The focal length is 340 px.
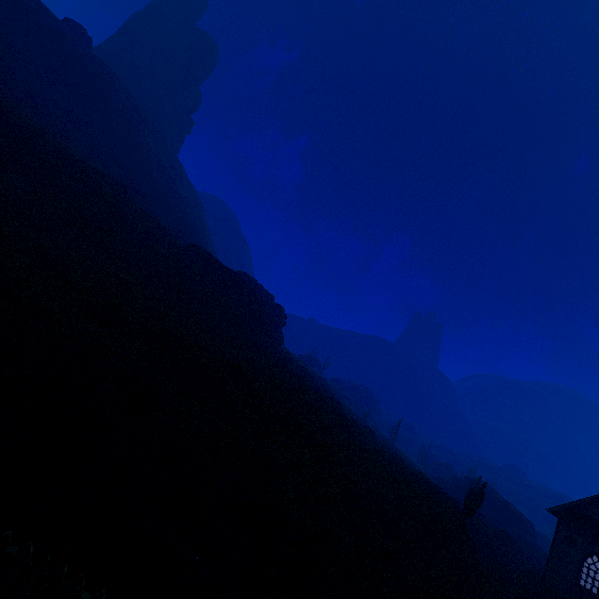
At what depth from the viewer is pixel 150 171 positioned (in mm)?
49209

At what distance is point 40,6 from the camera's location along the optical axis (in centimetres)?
3824

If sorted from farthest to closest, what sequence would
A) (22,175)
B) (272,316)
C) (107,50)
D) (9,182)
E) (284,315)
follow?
(107,50), (284,315), (272,316), (22,175), (9,182)

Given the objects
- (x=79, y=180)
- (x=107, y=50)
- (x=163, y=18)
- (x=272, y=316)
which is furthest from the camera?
(x=163, y=18)

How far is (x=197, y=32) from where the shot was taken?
66.4 m

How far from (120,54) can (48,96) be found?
2899cm

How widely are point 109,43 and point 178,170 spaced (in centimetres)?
2286

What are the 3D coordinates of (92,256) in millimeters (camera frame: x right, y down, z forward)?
(-12708, -2551, 21517)

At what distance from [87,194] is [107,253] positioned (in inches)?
227

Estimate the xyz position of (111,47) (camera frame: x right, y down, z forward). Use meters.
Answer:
(-30.27, -40.55, 57.40)

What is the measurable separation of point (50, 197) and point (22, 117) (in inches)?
372

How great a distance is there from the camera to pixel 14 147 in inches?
843

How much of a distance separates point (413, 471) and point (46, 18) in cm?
5938

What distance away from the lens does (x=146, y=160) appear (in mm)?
48990

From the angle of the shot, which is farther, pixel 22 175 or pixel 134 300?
pixel 22 175

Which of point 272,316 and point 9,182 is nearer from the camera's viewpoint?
point 9,182

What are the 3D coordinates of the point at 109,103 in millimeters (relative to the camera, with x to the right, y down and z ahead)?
(-24079, -24724, 44937)

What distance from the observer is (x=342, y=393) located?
251 ft

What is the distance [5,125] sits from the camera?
22.1m

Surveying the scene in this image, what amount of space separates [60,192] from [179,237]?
75.6 feet

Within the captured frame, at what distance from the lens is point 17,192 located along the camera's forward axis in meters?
19.3

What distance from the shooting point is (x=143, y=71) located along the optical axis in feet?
197
